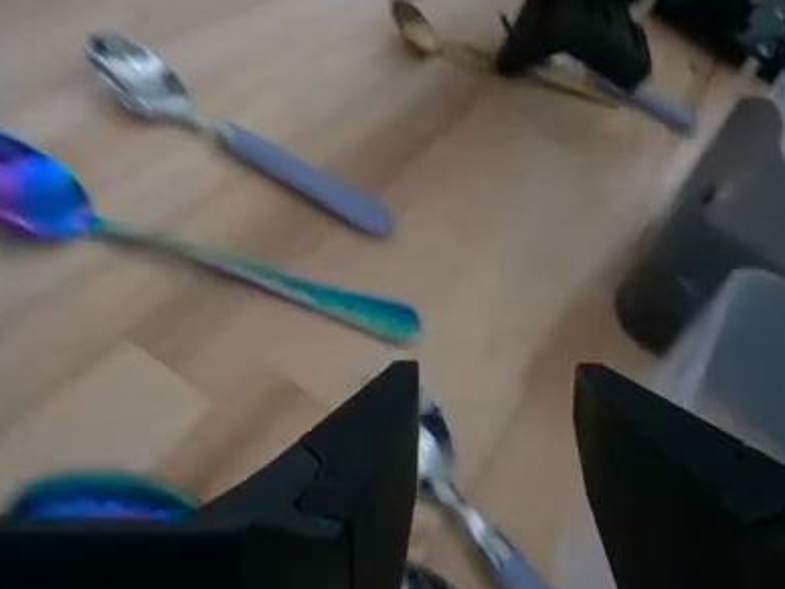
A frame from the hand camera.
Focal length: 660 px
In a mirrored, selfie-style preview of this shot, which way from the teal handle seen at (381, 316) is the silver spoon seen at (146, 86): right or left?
right

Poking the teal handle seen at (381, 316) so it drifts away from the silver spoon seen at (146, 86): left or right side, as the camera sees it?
left

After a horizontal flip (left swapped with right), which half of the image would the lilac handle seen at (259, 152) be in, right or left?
right

